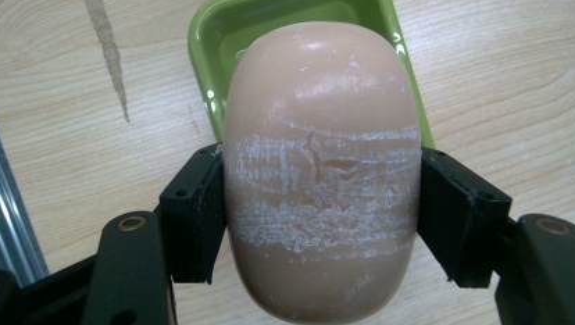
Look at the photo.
extra depth of point (177,149) over the green soap dish @ (222,29)	3 cm
